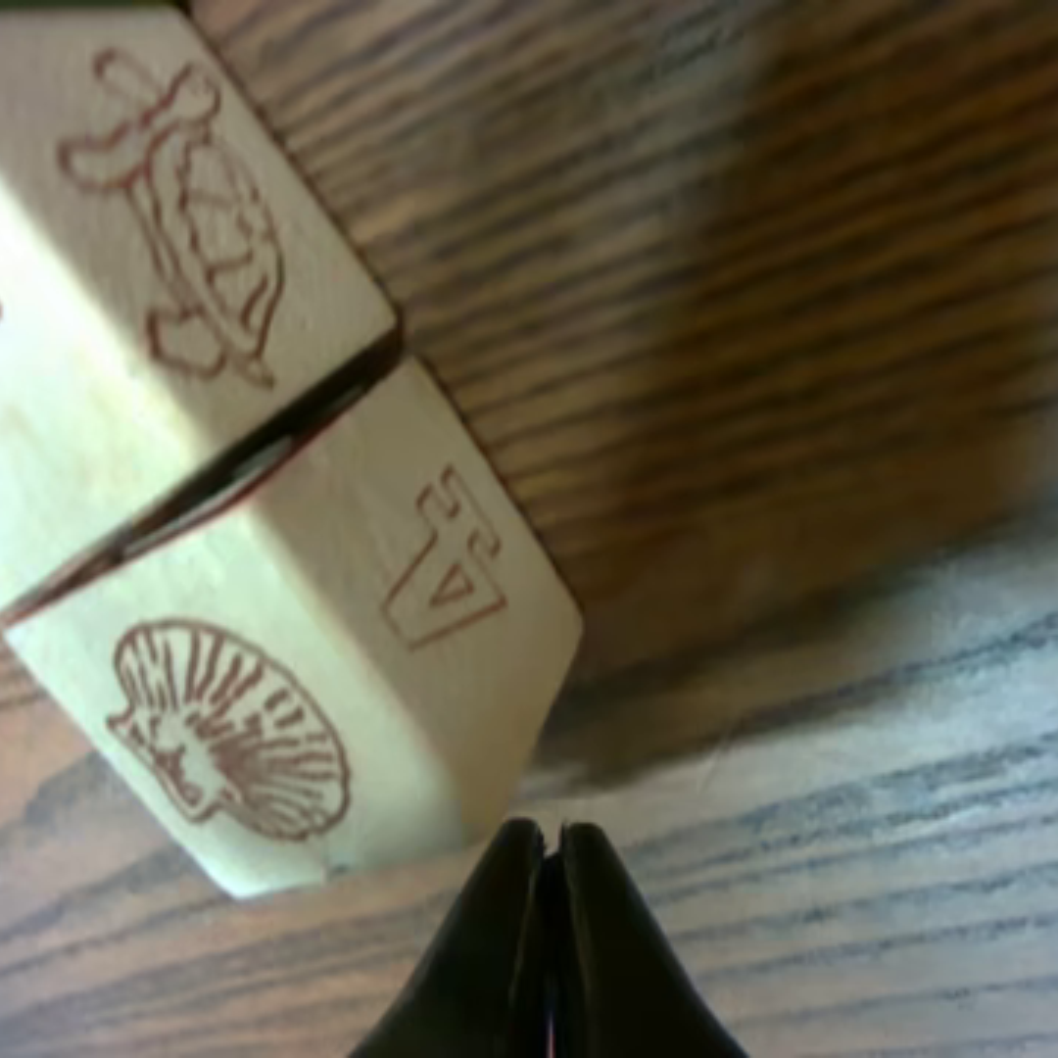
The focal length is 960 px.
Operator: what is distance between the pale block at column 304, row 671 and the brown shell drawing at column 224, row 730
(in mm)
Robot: 10 mm
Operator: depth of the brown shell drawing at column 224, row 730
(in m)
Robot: 0.071 m
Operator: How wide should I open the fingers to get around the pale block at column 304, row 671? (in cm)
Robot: 3.9 cm
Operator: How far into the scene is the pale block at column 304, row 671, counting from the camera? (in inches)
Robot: 2.6 in
